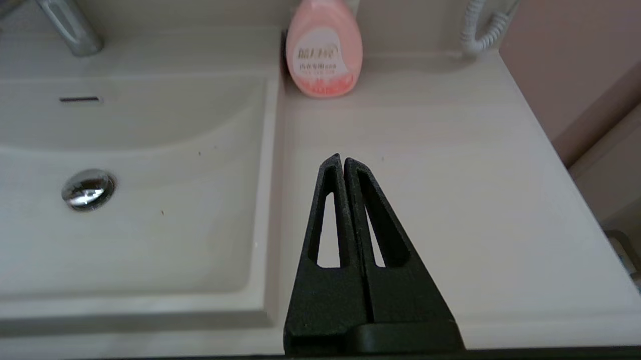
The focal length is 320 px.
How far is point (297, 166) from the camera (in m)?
0.419
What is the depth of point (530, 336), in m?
0.293
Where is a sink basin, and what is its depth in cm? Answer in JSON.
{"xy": [152, 263], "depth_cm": 39.0}
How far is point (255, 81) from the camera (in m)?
0.449
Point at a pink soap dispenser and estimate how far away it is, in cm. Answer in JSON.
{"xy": [323, 36], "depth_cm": 40.6}
